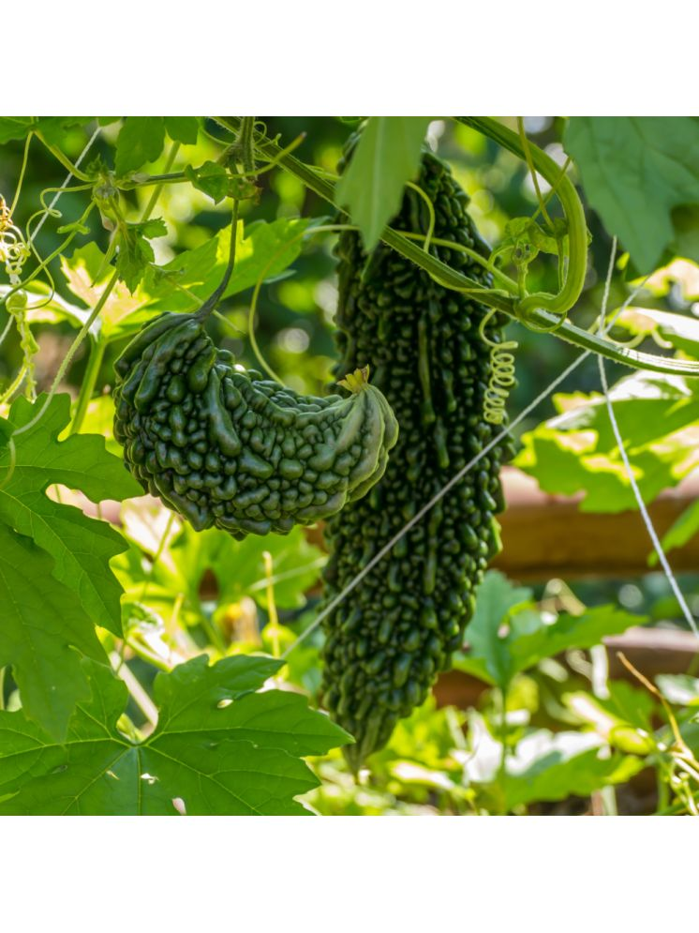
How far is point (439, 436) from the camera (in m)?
1.012
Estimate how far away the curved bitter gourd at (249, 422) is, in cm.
87.5
